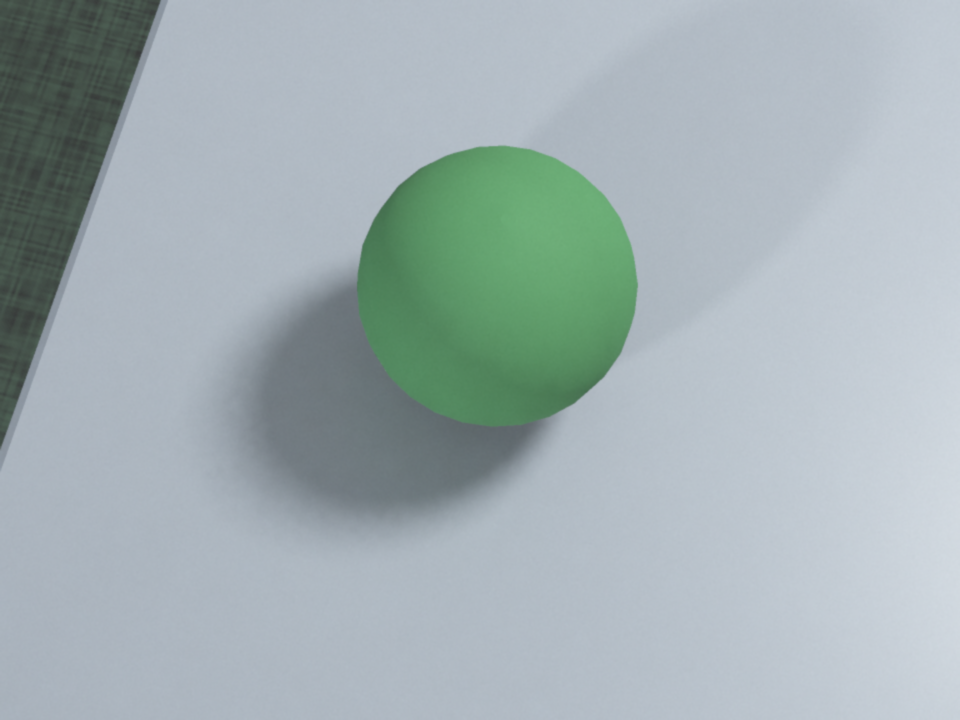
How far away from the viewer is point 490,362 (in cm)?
49.5

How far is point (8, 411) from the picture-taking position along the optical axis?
4.907 feet

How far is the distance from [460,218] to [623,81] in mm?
95

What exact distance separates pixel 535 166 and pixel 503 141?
6.3cm

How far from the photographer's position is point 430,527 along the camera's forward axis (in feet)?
1.73

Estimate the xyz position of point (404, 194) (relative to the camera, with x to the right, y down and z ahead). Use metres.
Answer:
(-0.015, -0.033, 0.507)

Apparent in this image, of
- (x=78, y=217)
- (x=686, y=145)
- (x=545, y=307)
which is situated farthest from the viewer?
(x=78, y=217)

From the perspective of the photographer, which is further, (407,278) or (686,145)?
(686,145)

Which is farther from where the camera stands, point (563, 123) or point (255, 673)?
point (563, 123)

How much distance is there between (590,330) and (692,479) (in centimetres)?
5.2

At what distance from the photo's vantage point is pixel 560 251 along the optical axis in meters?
0.49

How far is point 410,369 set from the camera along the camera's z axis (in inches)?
19.84

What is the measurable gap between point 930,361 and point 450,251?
0.12 m

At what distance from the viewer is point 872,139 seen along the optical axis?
573mm

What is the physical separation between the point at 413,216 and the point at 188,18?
103mm

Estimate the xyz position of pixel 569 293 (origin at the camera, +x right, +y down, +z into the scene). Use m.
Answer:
(0.017, -0.013, 0.494)

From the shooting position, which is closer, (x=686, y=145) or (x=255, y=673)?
(x=255, y=673)

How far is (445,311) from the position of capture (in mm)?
493

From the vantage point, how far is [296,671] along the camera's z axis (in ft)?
1.68

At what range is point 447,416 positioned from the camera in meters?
0.52

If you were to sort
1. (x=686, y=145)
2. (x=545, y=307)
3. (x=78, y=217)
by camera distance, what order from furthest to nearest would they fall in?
(x=78, y=217) > (x=686, y=145) > (x=545, y=307)

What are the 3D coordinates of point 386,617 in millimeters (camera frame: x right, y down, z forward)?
(-19, 52, 517)
